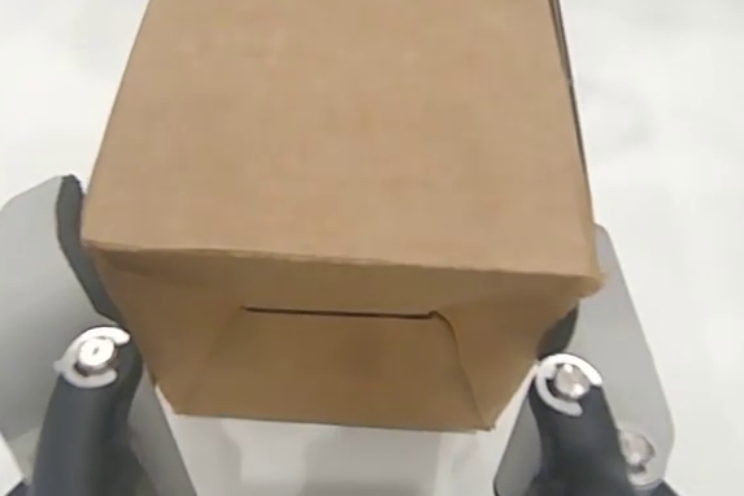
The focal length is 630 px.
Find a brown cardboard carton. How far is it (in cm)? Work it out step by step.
Pixel: (340, 116)
Edges: (109, 121), (579, 152)
Span in pixels = sqrt((579 - 109)^2 + (152 - 121)^2) = 471 px
Actual span: about 7.9 cm
Distance = focal length * actual span / span in pixels = 630 * 7.9 / 471 = 10.6 cm
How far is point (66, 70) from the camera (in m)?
0.221
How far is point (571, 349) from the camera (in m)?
0.093
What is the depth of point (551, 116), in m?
0.107
